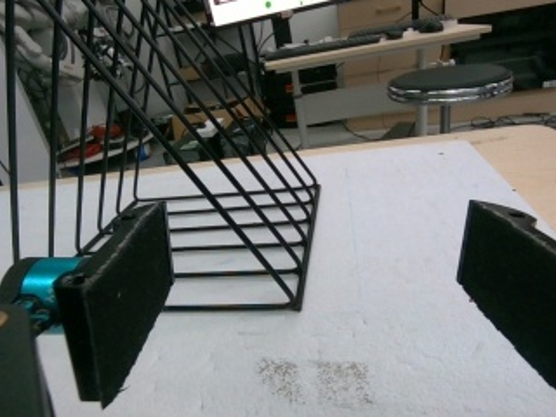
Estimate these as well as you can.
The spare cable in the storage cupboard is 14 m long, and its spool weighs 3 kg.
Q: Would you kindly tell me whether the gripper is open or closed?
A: The gripper is open.
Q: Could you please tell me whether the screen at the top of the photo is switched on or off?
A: The screen is switched on.
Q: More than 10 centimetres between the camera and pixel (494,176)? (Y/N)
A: Y
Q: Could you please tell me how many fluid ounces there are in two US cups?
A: There are 16 US fluid ounces in two US cups.
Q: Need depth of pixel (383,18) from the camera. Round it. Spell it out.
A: two hundred twenty-eight centimetres
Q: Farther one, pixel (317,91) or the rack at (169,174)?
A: pixel (317,91)
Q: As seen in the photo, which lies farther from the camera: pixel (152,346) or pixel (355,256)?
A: pixel (355,256)
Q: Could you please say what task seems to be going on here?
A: Handling a black wire rack
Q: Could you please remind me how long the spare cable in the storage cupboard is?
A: 14 m
